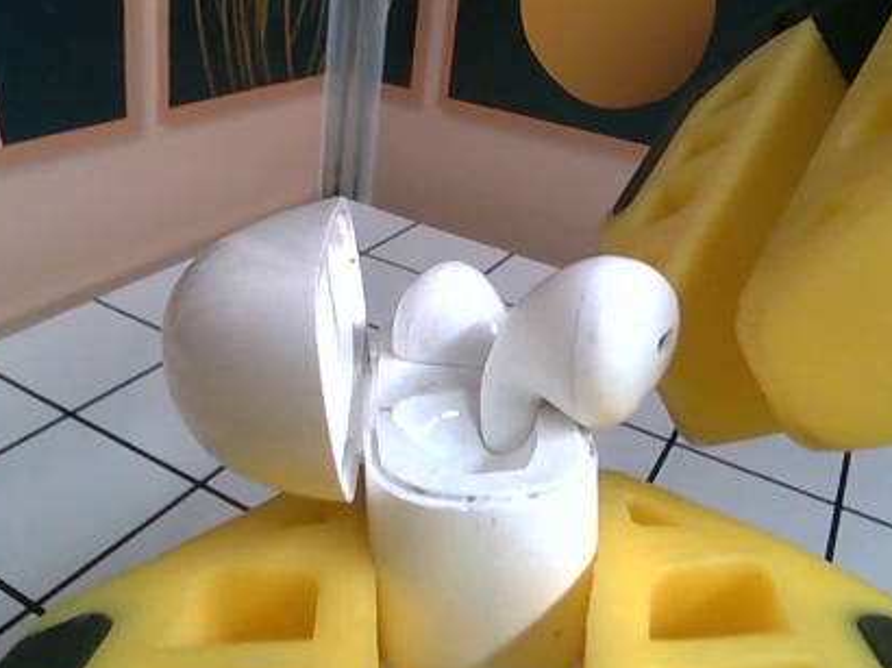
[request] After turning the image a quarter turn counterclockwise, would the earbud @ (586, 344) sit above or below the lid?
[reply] above
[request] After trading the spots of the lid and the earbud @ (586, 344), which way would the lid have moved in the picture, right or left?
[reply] right
